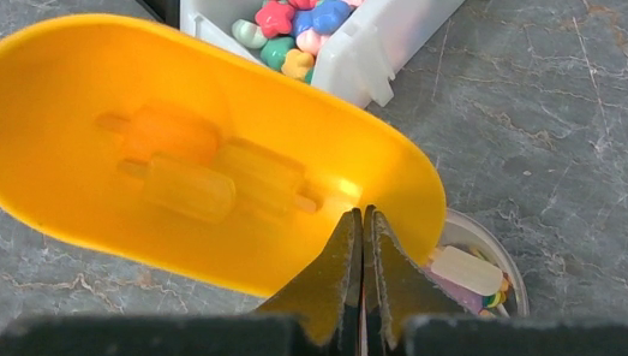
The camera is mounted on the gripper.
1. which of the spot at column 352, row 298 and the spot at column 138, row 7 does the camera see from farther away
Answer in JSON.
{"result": "spot at column 138, row 7"}
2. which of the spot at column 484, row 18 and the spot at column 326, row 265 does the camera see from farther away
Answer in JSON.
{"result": "spot at column 484, row 18"}
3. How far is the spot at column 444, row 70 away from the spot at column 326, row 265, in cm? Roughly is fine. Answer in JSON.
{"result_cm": 22}
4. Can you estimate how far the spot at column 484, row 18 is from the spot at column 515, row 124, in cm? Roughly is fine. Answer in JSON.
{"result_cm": 7}
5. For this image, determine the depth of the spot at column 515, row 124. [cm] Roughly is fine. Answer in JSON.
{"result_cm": 27}
